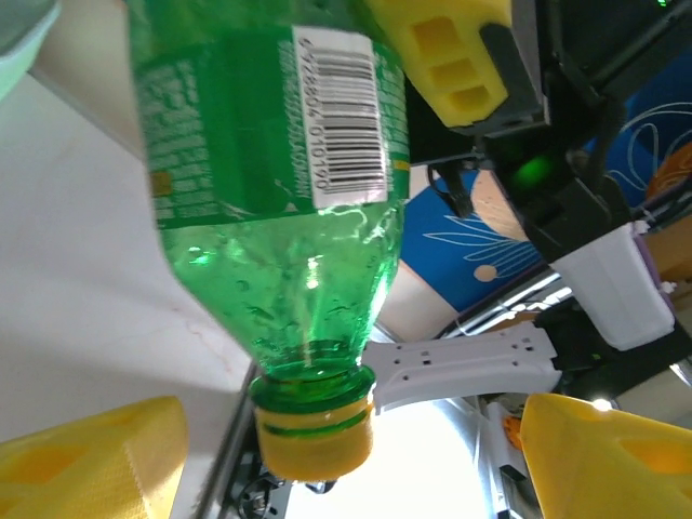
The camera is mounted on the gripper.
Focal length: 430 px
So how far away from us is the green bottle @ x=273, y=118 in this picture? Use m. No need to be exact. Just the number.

0.07

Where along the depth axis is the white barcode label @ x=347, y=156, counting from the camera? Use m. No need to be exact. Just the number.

0.08

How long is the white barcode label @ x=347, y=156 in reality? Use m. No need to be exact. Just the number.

0.03

